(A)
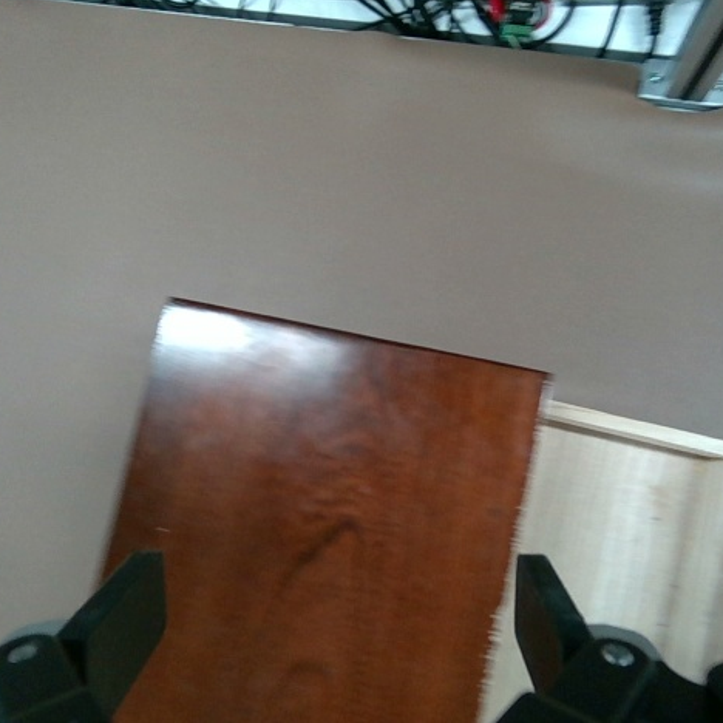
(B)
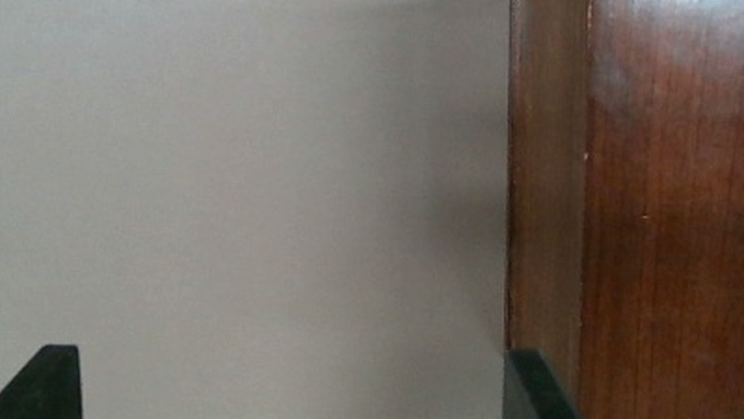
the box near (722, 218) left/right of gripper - right
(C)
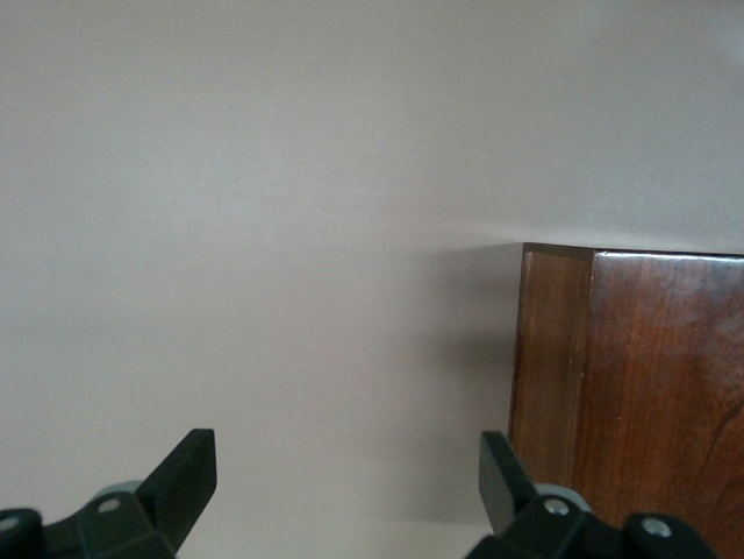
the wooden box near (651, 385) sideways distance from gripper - right 25.8 cm
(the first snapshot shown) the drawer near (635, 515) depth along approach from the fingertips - 25.2 cm
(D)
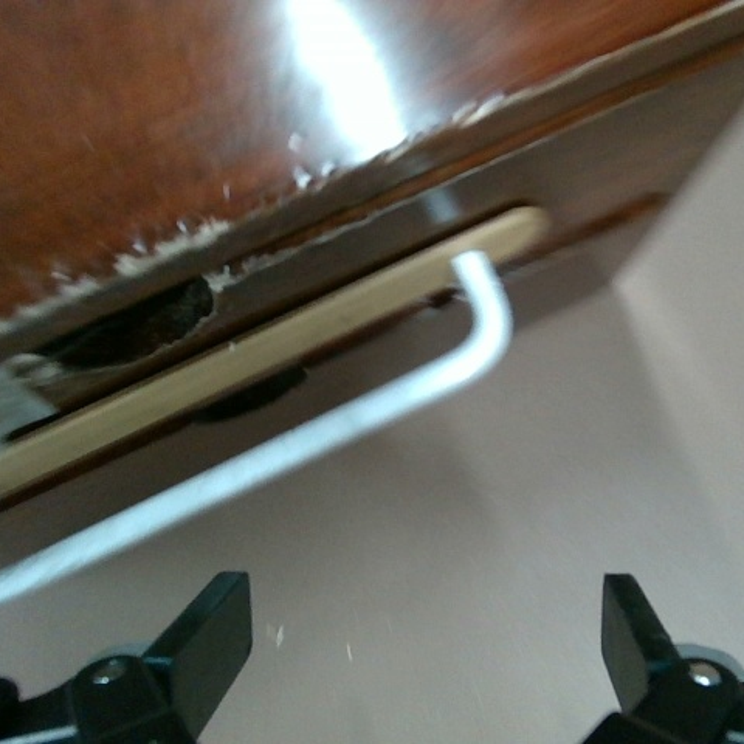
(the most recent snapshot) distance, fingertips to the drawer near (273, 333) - 8.4 cm
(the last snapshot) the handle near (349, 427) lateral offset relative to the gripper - left 1.9 cm
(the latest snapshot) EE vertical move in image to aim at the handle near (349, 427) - up
